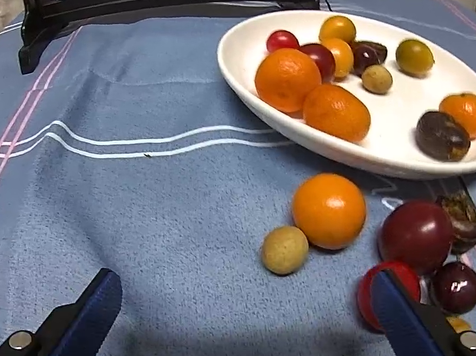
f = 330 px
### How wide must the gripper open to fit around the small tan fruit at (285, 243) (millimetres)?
21 millimetres or so.

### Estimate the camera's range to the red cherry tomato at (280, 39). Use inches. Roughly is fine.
11 inches from the camera.

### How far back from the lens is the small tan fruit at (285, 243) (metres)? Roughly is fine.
That's 0.15 metres.

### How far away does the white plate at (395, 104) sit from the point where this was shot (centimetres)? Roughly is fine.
26 centimetres.

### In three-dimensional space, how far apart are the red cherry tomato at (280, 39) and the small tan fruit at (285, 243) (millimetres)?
roughly 200 millimetres

